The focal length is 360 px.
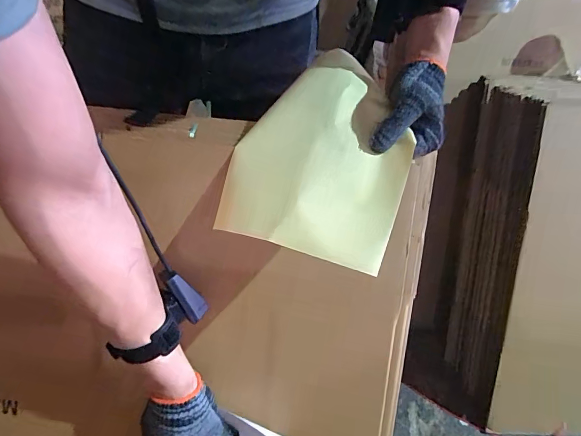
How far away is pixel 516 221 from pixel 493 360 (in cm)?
32.8

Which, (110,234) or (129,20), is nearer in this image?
(110,234)

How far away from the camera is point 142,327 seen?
37.1cm

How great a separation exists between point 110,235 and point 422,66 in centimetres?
37.3

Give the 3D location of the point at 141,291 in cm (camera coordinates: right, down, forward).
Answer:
(-14.9, 7.3, 36.4)

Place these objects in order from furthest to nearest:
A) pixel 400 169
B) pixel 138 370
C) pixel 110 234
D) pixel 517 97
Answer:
pixel 517 97 > pixel 138 370 > pixel 400 169 > pixel 110 234

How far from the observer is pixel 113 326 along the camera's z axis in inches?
13.79

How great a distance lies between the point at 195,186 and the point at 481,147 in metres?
0.68

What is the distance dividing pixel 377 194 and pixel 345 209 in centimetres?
3.8

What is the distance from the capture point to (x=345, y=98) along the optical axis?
1.453ft

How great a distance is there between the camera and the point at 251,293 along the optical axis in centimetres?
49.0

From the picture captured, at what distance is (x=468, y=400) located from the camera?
88.0 centimetres

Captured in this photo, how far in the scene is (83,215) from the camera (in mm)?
311

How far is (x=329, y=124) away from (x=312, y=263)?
0.19 metres

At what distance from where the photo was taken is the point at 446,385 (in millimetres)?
936

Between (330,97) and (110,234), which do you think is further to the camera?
(330,97)

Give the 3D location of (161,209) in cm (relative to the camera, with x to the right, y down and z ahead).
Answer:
(-17.4, -1.2, 49.0)

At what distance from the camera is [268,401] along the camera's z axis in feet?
1.61

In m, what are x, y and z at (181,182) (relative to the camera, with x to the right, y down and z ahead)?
(-0.152, -0.050, 0.507)

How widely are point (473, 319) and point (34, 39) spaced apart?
971mm

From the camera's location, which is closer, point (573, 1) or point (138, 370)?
point (138, 370)

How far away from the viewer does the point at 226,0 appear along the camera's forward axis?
0.48 meters

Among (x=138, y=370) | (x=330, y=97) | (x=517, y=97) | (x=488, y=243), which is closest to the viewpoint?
(x=330, y=97)
